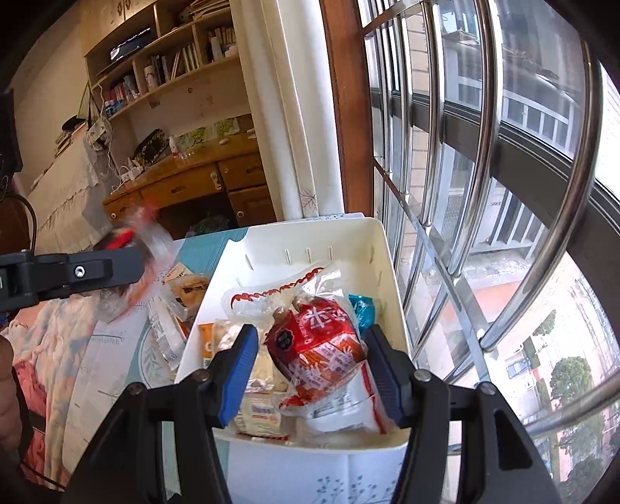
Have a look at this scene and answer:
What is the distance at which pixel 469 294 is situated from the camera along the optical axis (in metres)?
0.256

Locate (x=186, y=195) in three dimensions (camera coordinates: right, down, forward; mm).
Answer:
(-615, -351, 1013)

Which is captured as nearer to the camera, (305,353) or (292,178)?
(305,353)

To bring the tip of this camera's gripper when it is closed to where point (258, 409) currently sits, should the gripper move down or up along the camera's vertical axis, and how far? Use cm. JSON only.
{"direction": "down", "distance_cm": 11.2}

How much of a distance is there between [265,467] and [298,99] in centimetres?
53.5

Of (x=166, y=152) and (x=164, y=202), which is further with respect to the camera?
(x=166, y=152)

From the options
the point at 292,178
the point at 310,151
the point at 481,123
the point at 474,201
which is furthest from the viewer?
the point at 292,178

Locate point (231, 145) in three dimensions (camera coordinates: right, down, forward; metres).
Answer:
(-0.388, -0.595, 0.998)

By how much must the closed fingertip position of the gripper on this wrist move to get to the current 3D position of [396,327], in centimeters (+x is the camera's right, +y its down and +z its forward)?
(9.6, 3.1, 12.2)

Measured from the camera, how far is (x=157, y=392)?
0.214 feet

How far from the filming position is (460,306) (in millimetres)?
258

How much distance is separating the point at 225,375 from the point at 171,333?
307mm

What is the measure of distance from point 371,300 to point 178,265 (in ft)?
1.333

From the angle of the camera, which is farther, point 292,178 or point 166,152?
point 166,152

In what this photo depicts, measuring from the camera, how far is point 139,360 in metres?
0.323

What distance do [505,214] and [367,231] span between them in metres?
1.054

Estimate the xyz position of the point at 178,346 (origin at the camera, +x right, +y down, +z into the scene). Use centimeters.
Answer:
(-19.8, 11.6, 29.8)

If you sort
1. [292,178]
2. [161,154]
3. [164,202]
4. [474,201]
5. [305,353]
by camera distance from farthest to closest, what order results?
[161,154] → [164,202] → [292,178] → [474,201] → [305,353]

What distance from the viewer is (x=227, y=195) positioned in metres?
1.049

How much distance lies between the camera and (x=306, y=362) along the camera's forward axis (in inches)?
3.93

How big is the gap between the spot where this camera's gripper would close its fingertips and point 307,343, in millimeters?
28

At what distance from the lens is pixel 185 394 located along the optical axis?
0.203ft

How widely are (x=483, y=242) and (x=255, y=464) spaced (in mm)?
1386

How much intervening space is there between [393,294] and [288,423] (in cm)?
19.3

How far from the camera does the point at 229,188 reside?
39.46 inches

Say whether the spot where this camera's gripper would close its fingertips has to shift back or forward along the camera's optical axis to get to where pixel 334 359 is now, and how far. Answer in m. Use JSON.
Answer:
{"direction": "back", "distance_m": 0.027}

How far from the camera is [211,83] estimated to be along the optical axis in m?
1.017
